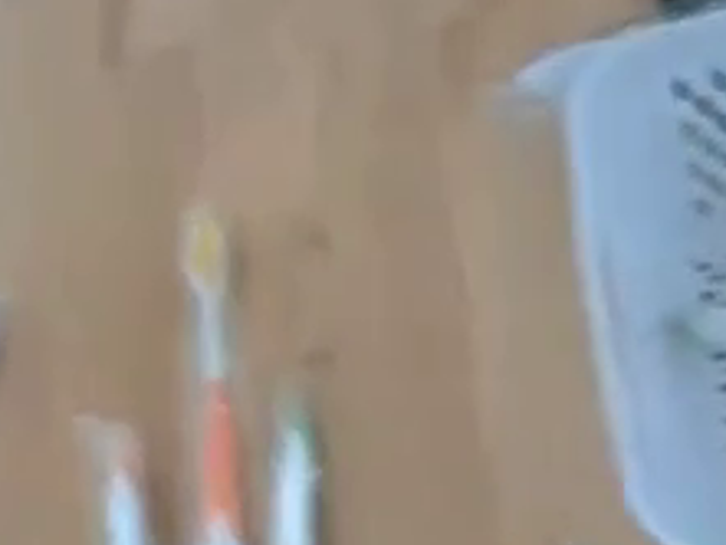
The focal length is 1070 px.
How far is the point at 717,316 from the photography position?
12.12 inches

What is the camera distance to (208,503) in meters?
0.353

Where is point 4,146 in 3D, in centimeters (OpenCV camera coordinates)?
(-13.5, -4.7, 47.2)

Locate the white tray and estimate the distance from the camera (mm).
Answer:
(625, 165), 292 mm

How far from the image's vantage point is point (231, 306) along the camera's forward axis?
0.392 m

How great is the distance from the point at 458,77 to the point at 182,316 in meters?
0.132

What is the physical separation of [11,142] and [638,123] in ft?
0.905

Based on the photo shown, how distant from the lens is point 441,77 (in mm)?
411

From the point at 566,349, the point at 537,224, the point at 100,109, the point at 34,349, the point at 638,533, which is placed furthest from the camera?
the point at 100,109

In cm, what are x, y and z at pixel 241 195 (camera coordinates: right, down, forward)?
(-4.1, -2.7, 41.7)

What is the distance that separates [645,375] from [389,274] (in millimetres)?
131

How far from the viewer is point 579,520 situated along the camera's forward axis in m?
0.305

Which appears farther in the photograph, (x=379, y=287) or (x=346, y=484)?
(x=379, y=287)

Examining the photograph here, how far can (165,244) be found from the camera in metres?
0.417

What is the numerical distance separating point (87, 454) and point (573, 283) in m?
0.172

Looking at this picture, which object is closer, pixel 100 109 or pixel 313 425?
pixel 313 425

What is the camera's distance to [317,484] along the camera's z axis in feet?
1.131

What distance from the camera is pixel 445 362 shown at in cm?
35.0
